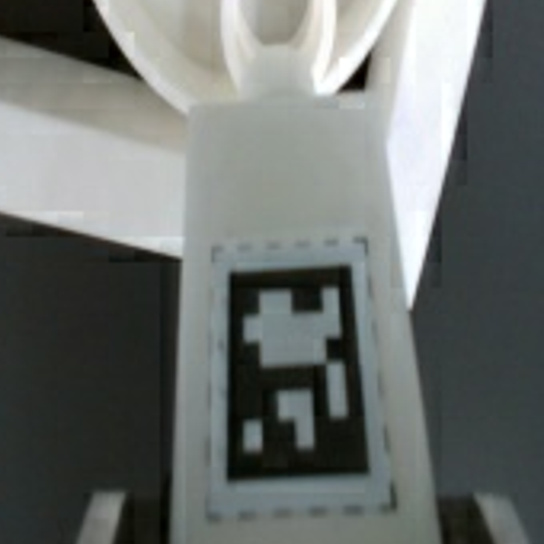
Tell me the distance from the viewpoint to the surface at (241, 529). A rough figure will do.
7 centimeters
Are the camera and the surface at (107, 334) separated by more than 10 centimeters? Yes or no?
Yes
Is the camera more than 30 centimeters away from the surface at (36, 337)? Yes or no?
No
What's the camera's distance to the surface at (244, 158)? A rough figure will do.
9 centimeters
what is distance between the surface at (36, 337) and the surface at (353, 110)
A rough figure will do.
16 centimeters
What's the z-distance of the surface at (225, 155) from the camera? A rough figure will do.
9 centimeters
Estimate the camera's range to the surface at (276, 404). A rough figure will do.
7 centimeters
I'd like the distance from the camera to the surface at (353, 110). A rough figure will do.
9 centimeters
